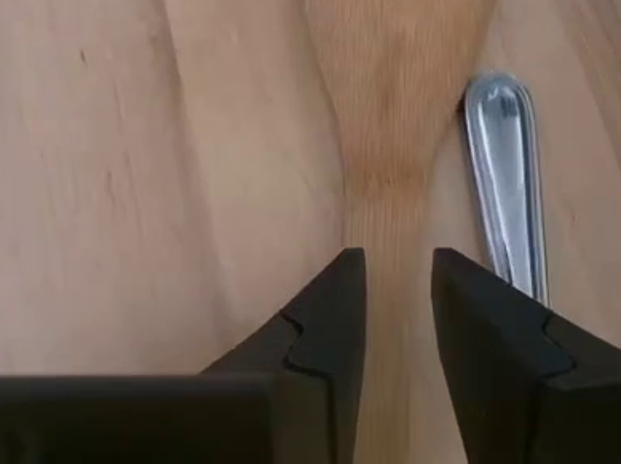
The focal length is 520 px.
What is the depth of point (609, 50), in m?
0.156
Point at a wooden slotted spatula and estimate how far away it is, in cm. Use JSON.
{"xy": [399, 66], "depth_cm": 14.0}
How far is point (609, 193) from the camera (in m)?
0.144
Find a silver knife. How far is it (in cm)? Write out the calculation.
Location: (506, 193)
Edge pixels: (477, 191), (538, 186)
Apparent span = √((538 − 477)² + (191 − 186)²) = 61 px
Actual span ≈ 1.7 cm
Depth = focal length × actual span ÷ apparent span = 520 × 1.7 ÷ 61 = 14.5 cm
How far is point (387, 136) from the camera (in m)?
0.135
